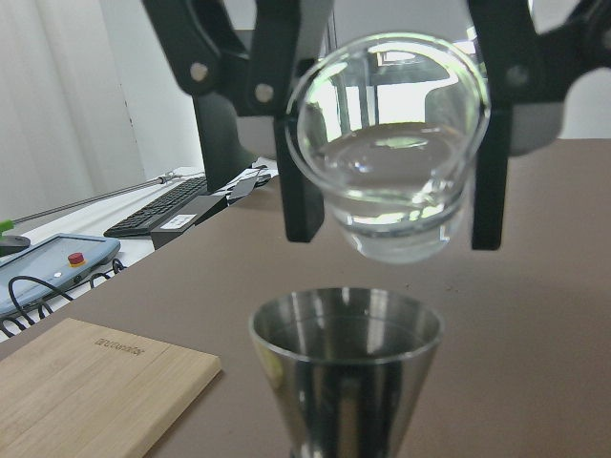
> Which of these two is further from the camera: the jigger located at (346, 371), pixel (92, 208)?
Of the jigger located at (346, 371) and pixel (92, 208), the one with the larger depth is pixel (92, 208).
> Give the depth of pixel (560, 207) relative to the camera.
The camera sees pixel (560, 207) at a depth of 0.74 m.
> Say how far the jigger located at (346, 371) is from pixel (53, 120).
The segment joining the jigger located at (346, 371) and pixel (53, 120) has a length of 2.63 m.
